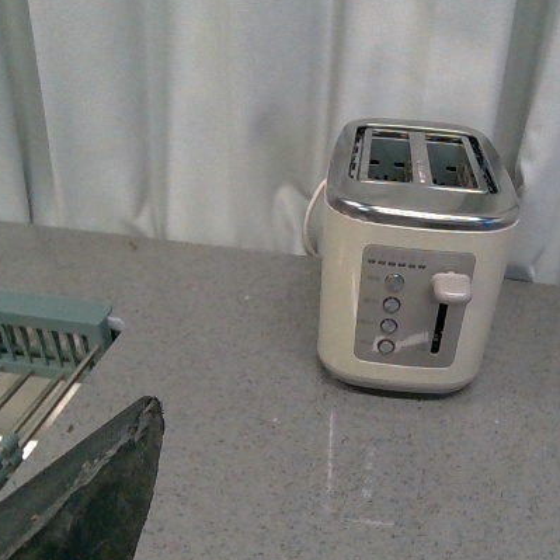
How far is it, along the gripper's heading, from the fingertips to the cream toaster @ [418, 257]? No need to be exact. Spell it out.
thirty centimetres
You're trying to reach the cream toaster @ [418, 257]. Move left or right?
right
